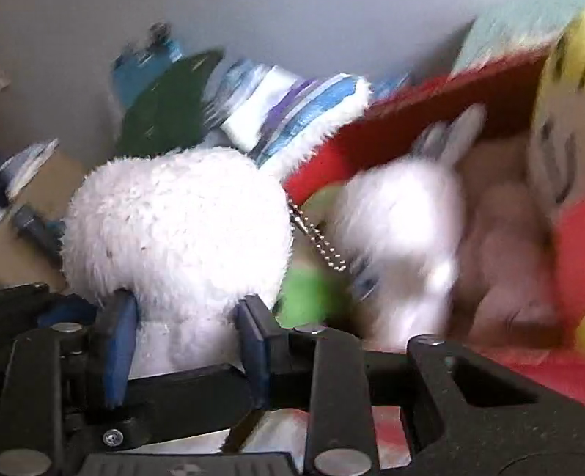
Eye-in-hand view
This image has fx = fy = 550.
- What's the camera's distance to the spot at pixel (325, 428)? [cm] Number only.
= 6.8
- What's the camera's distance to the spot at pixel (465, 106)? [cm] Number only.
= 33.5
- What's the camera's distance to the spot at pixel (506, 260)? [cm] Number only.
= 22.9
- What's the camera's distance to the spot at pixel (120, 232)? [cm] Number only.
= 13.5
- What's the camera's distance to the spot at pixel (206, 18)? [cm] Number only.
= 96.0
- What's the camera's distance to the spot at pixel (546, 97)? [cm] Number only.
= 22.6
